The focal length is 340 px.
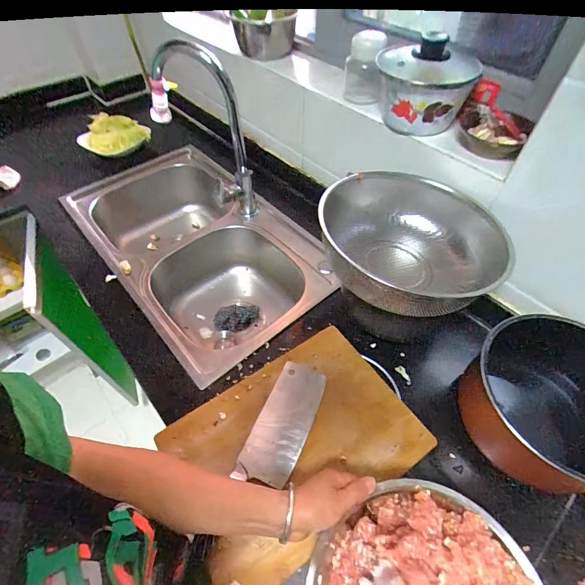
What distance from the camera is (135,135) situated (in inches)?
39.17

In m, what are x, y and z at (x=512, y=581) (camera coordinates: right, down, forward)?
(0.234, 0.307, 0.361)

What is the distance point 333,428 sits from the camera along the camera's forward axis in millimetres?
545

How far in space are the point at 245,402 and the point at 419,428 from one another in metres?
0.277

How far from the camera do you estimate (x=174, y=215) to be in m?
1.104

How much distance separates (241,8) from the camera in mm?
707

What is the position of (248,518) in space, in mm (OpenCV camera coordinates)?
(-46, 240, 361)

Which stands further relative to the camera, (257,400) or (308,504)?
(257,400)

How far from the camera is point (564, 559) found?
0.458 meters

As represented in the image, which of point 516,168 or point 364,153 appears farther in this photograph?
point 364,153

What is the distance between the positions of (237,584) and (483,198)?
0.658m

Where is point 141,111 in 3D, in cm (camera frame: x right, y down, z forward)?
(-52.5, -62.9, 117.7)

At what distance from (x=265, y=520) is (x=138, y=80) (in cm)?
133.3

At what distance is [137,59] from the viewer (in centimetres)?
110.0

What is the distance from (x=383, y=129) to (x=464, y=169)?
0.199 meters

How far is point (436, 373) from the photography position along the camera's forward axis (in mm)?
634

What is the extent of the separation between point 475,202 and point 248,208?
0.505m

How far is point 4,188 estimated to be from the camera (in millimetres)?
933

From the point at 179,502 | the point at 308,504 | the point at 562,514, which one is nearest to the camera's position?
the point at 179,502

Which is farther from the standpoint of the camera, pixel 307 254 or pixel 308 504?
pixel 307 254

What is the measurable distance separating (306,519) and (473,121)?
0.658 meters

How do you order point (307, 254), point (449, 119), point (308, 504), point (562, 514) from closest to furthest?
point (308, 504) < point (562, 514) < point (449, 119) < point (307, 254)

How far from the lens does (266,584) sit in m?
0.424
